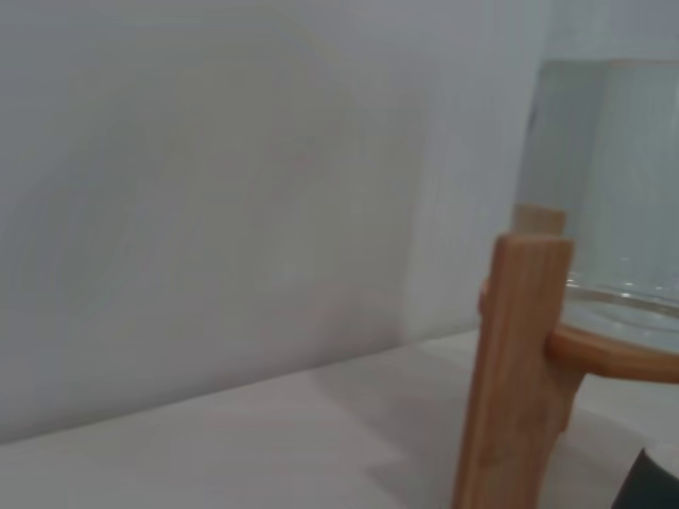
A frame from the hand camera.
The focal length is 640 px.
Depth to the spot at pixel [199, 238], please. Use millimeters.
About 395 mm
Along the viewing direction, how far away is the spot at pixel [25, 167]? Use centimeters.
About 31.9 cm
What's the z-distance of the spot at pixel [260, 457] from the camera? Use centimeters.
About 34.6 cm
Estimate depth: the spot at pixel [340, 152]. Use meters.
About 0.451 m
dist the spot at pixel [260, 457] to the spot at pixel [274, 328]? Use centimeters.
About 12.3 cm
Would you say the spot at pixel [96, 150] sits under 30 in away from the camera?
Yes
